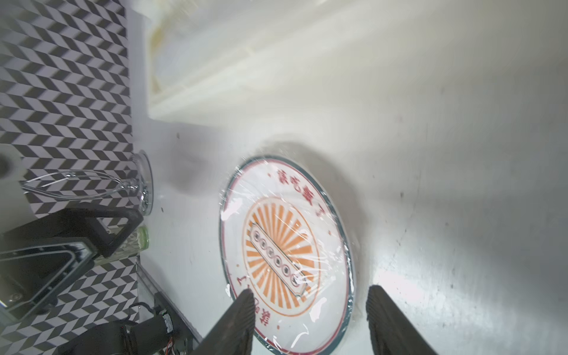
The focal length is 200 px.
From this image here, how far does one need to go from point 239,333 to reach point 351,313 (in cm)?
10.2

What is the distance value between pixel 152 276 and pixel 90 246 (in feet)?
1.041

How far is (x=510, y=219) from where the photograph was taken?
98mm

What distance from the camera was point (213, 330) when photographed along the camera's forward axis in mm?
72

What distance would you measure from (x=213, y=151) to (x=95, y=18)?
56.8cm

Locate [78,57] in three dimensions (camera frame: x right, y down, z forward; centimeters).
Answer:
(-51.0, -28.1, 48.4)

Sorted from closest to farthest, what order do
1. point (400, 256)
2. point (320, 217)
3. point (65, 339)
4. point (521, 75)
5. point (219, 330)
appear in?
1. point (219, 330)
2. point (521, 75)
3. point (400, 256)
4. point (320, 217)
5. point (65, 339)

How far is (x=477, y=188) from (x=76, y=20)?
0.797 meters

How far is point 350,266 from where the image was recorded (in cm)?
14.7

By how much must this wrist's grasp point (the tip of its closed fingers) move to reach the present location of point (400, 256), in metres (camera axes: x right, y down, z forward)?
(0.067, -0.005, 0.034)

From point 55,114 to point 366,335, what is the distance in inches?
28.76

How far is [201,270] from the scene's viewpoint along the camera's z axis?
1.003ft

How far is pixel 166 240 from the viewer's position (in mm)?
396

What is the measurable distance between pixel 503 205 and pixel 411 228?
43 mm

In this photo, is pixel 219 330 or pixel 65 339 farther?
pixel 65 339

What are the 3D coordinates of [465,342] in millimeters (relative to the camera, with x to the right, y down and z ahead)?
(99, 85, 111)

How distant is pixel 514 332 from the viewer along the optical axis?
0.099 meters

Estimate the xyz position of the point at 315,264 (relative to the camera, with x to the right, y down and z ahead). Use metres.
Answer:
(0.023, 0.065, 0.166)

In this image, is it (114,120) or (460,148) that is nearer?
(460,148)

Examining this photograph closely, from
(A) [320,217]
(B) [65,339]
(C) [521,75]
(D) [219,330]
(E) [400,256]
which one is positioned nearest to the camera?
(D) [219,330]

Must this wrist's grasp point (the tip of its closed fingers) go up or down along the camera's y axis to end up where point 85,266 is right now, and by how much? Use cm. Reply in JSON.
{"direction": "down", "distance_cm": 3.8}

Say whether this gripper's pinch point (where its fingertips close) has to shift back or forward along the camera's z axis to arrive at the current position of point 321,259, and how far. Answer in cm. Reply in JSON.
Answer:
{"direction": "forward", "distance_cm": 6.7}

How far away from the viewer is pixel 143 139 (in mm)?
445

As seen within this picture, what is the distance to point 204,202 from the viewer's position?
0.934ft

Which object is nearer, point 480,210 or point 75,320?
point 480,210

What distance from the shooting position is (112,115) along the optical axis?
1.771 ft

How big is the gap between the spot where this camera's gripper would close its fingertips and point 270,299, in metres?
0.125
